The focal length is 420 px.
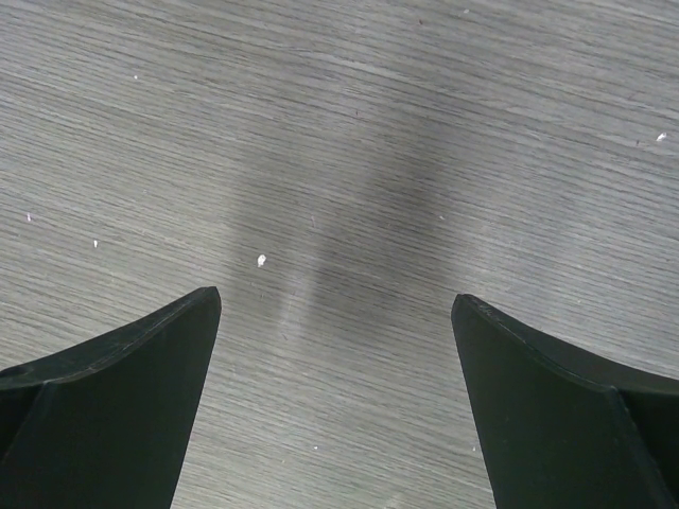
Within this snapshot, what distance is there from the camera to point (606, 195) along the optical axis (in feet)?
0.56

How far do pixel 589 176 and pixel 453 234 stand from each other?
2.33 inches

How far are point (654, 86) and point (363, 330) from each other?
15.3 cm

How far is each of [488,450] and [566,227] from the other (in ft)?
0.34

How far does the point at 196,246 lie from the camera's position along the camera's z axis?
0.624 feet

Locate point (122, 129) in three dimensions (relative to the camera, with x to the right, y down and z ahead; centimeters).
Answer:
(-9.7, -5.5, 18.3)

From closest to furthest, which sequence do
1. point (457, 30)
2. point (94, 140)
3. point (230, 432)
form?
point (457, 30) < point (94, 140) < point (230, 432)

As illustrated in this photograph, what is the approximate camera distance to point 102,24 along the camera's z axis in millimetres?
176

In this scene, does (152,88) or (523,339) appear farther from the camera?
(152,88)

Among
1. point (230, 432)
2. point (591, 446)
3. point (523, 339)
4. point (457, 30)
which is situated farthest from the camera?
point (230, 432)

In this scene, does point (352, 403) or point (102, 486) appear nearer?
point (102, 486)

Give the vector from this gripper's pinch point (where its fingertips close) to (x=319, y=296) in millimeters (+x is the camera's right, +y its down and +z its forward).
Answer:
(-7, 1, 40)

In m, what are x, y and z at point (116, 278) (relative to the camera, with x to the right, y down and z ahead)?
(-0.107, 0.012, 0.197)

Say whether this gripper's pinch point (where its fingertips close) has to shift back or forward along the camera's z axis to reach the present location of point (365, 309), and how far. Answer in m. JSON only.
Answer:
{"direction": "forward", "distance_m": 0.039}

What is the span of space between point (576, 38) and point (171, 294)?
203 millimetres

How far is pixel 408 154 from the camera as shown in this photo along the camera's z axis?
0.571 ft

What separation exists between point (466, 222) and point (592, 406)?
0.12m

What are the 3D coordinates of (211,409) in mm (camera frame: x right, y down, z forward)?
(-64, 77, 205)

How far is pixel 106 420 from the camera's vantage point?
8.0 cm

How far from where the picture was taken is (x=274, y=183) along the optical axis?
18.2 cm

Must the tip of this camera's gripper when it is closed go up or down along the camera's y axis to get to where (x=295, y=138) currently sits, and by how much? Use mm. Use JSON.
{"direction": "up", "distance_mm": 67}

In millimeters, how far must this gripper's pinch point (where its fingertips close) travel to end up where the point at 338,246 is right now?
41

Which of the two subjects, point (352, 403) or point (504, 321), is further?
point (352, 403)

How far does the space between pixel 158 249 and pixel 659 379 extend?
0.19 metres

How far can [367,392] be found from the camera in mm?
196

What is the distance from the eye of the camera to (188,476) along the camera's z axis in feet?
0.70

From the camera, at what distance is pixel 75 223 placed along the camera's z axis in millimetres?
194
